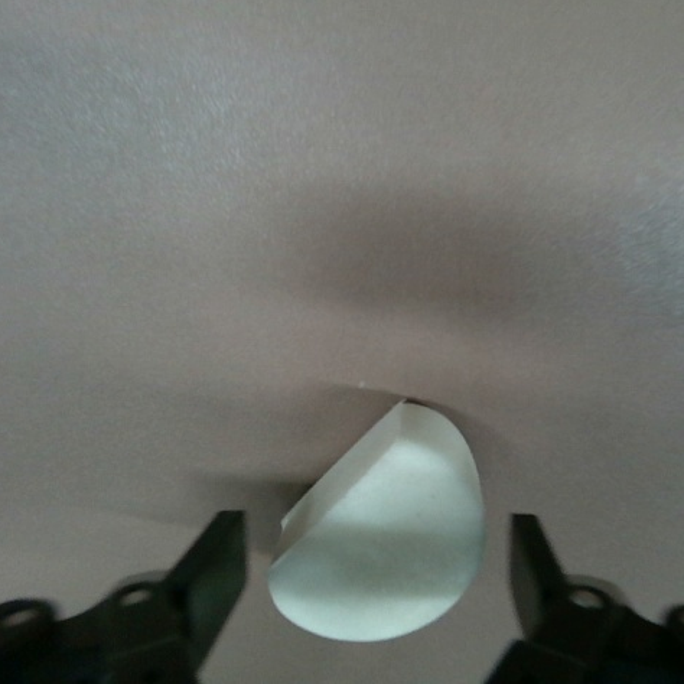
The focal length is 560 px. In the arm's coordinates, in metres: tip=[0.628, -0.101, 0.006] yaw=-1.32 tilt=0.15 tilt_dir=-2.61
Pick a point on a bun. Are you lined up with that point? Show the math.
Bun: at (378, 549)
Spot straight below the gripper: (376, 555)
Error right in the picture ≈ 0.002 m
Error up in the picture ≈ 0.015 m
Picture right, in the arm's axes = (cos(yaw), sin(yaw)) = (cos(-1.32), sin(-1.32)) = (0.248, -0.969)
Picture up, in the arm's axes = (-sin(yaw), cos(yaw)) = (0.969, 0.248)
Move = error right * picture right + error up * picture up = 0.002 * (0.248, -0.969) + 0.015 * (0.969, 0.248) = (0.015, 0.002) m
Target = tip + move = (0.628, -0.101) + (0.015, 0.002) = (0.643, -0.099) m
Length of the move = sqrt(0.015^2 + 0.002^2) = 0.015 m
Lined up (within 0.02 m)? 0.015 < 0.02, so yes
